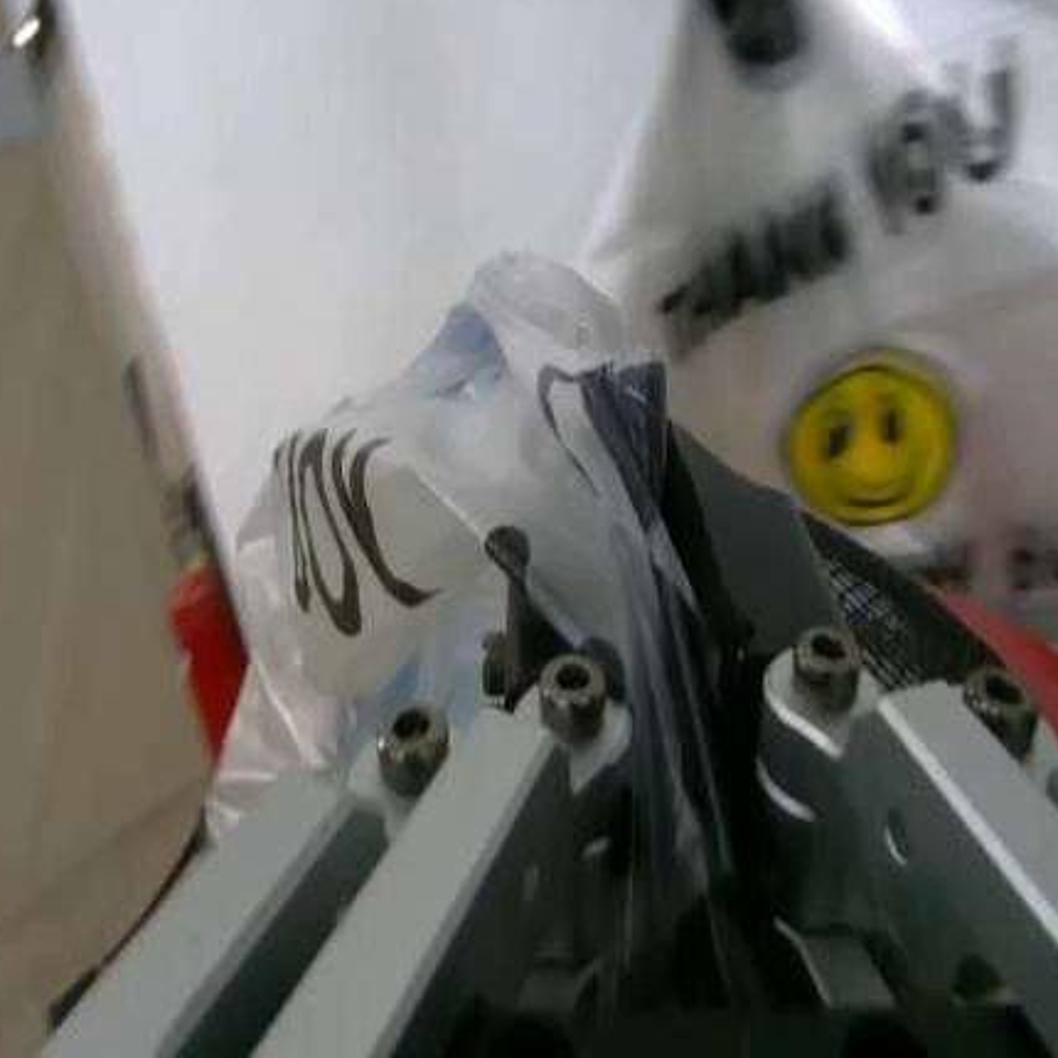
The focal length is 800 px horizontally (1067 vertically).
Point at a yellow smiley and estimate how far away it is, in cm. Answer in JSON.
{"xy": [874, 441], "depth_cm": 39.9}
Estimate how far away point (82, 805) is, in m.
1.863
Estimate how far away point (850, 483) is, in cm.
41.5
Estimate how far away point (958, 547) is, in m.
0.367
